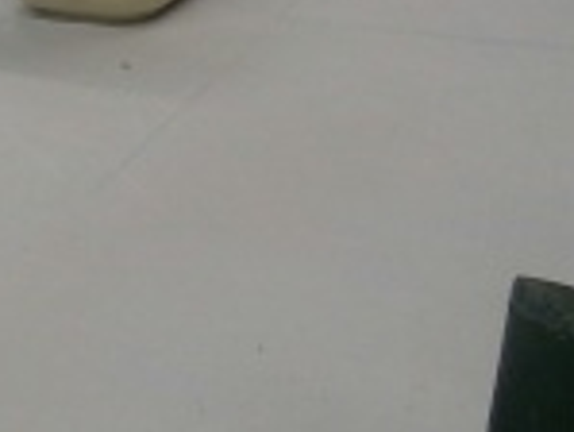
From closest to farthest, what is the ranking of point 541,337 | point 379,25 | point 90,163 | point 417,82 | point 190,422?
point 541,337, point 190,422, point 90,163, point 417,82, point 379,25

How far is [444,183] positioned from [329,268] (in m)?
0.05

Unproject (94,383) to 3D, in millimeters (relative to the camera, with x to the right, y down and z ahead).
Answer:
(-44, 39, 187)

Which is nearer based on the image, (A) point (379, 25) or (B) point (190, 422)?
(B) point (190, 422)

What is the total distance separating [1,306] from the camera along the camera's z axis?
209 mm

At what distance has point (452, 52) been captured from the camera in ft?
1.03

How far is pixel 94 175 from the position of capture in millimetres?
259

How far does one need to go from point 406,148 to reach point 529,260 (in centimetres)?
6.0

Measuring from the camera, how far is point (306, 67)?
31.1 centimetres

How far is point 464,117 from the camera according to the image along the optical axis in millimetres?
277

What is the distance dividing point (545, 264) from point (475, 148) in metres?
0.06

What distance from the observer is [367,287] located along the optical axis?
21.3 centimetres

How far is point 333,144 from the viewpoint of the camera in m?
0.27

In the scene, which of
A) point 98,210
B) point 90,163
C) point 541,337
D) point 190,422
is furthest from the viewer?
point 90,163

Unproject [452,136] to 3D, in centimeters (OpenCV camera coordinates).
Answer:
(4.9, -2.3, 26.7)

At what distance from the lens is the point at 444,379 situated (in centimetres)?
18.7

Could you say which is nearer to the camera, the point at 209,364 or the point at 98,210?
the point at 209,364

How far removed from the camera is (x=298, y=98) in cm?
29.2

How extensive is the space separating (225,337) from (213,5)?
0.20 m

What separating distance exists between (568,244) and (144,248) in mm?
109

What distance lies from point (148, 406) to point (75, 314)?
0.04m

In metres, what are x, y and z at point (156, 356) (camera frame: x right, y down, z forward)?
(-0.031, 0.033, 0.194)
